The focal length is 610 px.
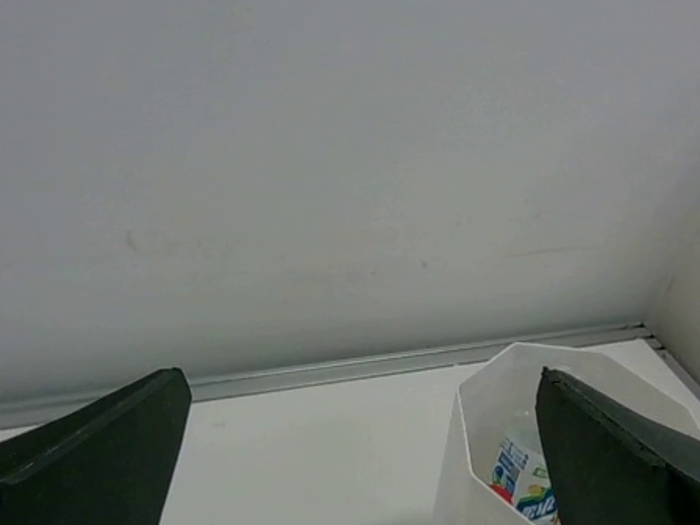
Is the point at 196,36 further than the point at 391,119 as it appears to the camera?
No

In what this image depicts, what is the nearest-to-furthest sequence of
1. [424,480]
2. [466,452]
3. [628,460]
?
[628,460] → [466,452] → [424,480]

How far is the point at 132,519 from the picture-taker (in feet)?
0.384

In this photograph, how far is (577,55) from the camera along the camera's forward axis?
2.493 feet

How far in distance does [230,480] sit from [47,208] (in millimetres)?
368

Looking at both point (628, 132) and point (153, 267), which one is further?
point (628, 132)

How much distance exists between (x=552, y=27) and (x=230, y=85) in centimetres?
38.0

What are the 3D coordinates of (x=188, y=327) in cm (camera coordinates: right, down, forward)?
(-21.6, 8.8, 83.1)

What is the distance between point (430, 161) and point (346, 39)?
0.638 feet

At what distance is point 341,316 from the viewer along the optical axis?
89.8 centimetres

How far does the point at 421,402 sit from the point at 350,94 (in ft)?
1.408

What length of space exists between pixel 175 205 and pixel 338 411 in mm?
342

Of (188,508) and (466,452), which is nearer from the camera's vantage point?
(466,452)

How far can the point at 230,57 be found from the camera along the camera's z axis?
2.123 ft

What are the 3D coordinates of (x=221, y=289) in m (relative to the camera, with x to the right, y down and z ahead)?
(-0.167, 0.037, 0.810)

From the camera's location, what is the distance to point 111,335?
2.627 ft

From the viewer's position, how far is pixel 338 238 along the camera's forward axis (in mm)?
818

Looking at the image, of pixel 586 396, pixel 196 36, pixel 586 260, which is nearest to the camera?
pixel 586 396

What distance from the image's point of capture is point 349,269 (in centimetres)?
85.3

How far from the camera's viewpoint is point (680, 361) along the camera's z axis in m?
1.071

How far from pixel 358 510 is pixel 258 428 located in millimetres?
170

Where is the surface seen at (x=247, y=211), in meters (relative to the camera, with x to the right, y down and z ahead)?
(-0.123, -0.060, 0.756)

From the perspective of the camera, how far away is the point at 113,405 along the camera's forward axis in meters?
0.116
